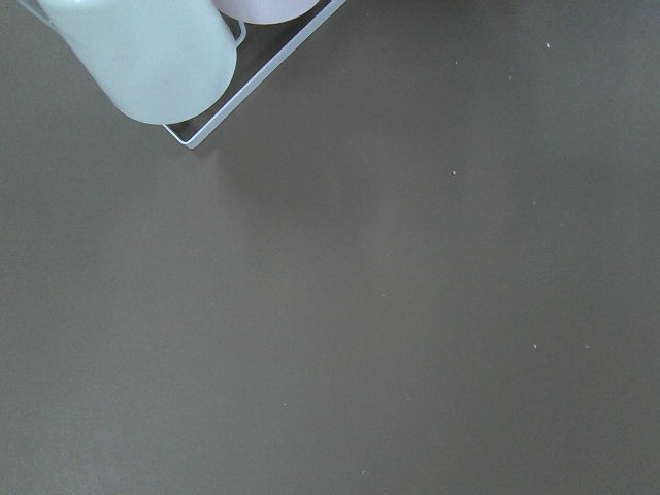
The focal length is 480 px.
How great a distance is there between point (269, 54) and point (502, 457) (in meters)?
0.325

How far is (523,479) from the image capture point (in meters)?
0.334

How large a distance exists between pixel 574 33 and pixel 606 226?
0.136m

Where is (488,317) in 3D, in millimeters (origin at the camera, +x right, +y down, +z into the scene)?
(110, 46, 334)

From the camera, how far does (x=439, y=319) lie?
0.335 meters

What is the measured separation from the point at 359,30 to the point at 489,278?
0.644 ft

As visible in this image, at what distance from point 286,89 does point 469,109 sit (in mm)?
129

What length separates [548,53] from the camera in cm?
33.2

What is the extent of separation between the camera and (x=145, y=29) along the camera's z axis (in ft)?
0.651

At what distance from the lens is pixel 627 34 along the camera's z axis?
0.330 m

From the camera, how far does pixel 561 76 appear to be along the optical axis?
0.332 metres

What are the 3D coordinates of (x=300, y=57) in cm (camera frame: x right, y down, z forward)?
(-2.1, -13.6, 33.8)

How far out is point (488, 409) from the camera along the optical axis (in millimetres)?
334

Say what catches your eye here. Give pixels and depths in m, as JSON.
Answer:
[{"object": "cup rack", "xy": [243, 93], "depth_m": 0.335}]

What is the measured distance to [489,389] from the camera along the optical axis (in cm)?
33.4
